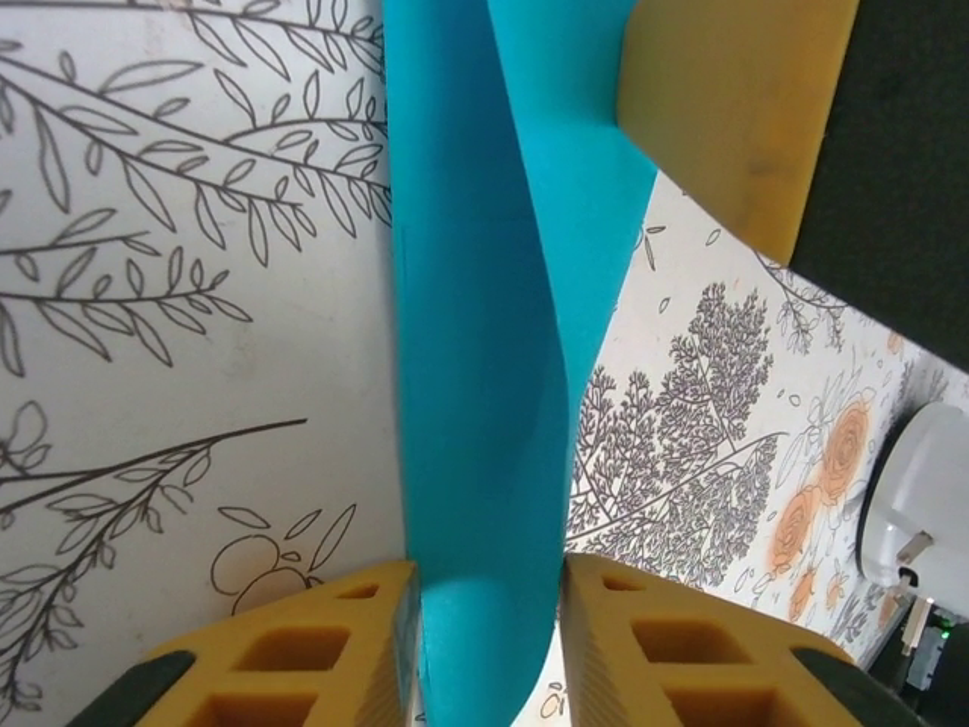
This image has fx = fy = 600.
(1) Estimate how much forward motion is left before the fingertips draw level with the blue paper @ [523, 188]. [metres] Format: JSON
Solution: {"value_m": 0.017}
